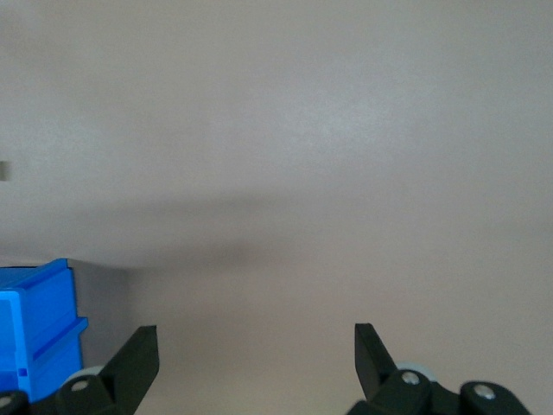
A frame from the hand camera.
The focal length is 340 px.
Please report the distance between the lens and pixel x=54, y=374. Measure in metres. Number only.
0.545
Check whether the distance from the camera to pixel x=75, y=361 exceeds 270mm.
Yep.
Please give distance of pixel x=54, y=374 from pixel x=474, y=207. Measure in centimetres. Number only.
76.2
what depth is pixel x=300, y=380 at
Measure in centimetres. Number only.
63.8
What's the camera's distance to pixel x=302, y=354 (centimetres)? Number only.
62.9
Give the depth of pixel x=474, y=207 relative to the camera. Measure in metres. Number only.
0.579
